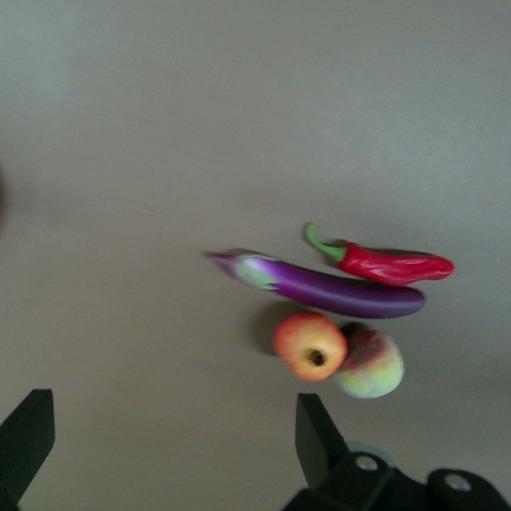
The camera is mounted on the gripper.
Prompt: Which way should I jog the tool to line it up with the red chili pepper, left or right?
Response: right

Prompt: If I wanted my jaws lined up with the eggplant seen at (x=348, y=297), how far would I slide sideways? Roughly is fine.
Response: right: 0.17 metres

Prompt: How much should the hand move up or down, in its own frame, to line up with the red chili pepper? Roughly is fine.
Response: up: 0.03 metres

